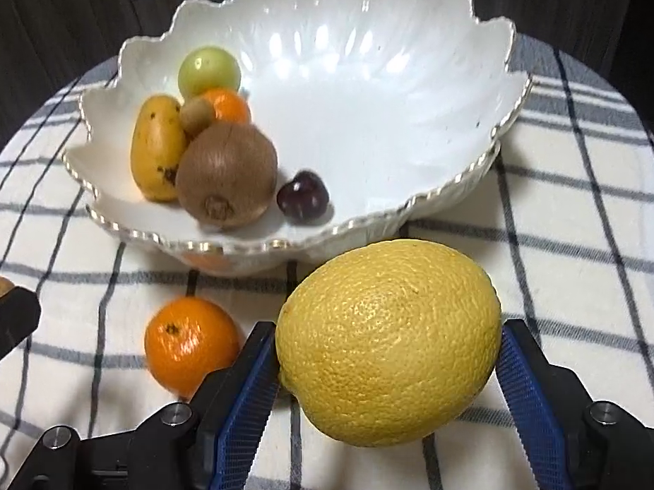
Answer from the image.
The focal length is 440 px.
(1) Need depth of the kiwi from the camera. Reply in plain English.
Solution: It's about 20.7 cm away.
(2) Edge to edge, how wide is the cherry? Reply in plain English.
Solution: Around 2.7 cm, I'd say.
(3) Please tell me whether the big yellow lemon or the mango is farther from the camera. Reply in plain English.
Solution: The mango is further.
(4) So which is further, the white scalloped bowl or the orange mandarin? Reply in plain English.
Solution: It would be the white scalloped bowl.
